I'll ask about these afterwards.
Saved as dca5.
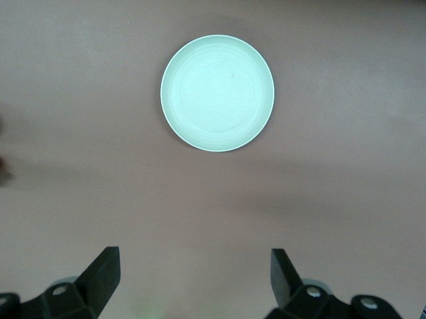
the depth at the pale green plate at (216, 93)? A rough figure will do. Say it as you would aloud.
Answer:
Five hundred twenty-seven millimetres
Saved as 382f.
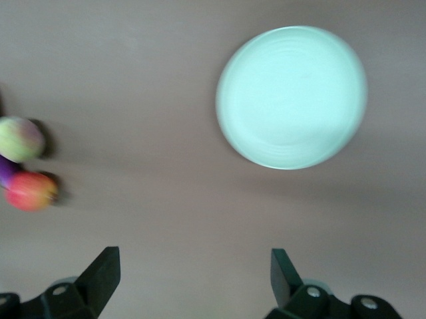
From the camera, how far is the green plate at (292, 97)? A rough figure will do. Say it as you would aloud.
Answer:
Four hundred twenty-eight millimetres
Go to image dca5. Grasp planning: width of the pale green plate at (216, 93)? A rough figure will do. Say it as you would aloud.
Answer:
Two hundred twenty-six millimetres
